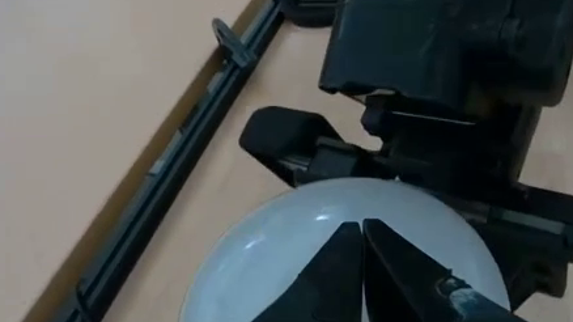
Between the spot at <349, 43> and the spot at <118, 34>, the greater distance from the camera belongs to the spot at <118, 34>.
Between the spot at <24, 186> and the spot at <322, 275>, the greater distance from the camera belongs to the spot at <24, 186>.
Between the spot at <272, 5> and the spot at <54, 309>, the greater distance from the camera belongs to the spot at <272, 5>.
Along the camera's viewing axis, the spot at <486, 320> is 58mm out.
